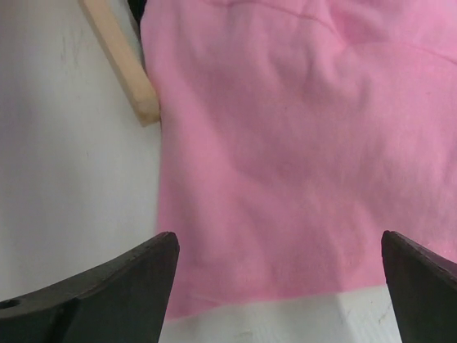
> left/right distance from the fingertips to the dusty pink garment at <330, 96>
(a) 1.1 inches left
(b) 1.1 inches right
b
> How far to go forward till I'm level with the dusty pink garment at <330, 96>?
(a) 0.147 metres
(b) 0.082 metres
b
